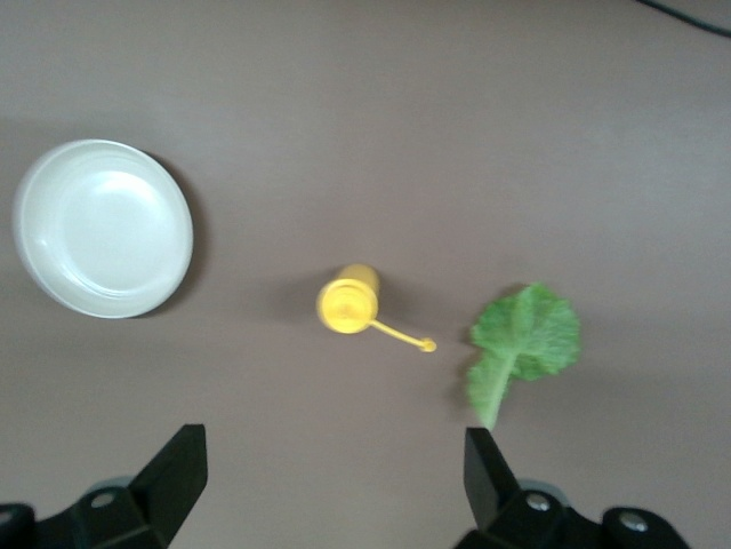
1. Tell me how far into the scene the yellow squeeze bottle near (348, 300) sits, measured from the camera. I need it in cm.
Around 36.1 cm.
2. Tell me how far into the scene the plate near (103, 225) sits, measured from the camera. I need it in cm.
Around 51.0 cm.
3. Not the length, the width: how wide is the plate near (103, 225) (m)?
About 0.203 m across.
